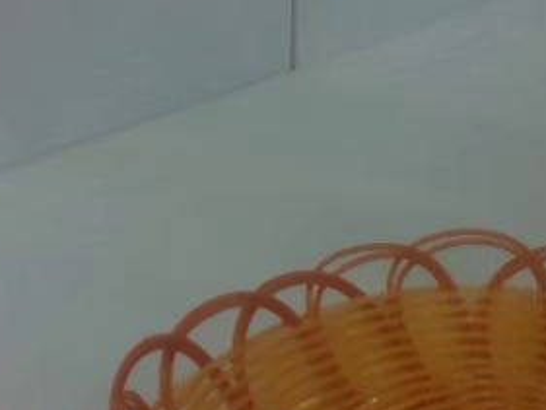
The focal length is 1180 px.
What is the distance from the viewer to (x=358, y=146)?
0.573 metres

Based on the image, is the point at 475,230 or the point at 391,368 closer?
the point at 391,368

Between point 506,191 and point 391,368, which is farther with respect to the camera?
point 506,191

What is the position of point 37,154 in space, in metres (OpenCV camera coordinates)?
(-0.111, -0.024, 0.554)

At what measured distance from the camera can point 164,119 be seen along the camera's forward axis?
61.3 centimetres

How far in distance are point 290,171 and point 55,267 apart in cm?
13.7

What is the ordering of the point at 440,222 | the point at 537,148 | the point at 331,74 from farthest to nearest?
the point at 331,74 > the point at 537,148 > the point at 440,222

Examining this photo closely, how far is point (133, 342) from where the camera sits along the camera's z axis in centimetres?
38.8

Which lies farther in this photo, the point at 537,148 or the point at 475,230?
the point at 537,148

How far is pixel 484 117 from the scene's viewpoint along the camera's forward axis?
612 mm

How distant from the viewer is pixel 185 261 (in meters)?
0.448

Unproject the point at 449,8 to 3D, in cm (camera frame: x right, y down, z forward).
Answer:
(12.1, -13.5, 83.2)

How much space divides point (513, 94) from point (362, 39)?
0.132m

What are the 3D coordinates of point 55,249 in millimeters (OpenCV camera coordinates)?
(-85, 17, 457)

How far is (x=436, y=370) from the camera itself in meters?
0.328

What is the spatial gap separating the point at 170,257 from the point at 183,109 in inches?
7.46

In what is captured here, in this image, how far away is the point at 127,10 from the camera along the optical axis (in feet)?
1.894

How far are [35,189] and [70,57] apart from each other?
0.241 feet

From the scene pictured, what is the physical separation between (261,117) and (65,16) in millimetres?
122

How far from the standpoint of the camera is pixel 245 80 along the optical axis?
0.668m

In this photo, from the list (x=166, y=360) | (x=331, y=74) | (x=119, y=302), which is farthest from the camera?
(x=331, y=74)

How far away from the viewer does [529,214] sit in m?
0.492

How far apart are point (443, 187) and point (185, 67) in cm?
17.1
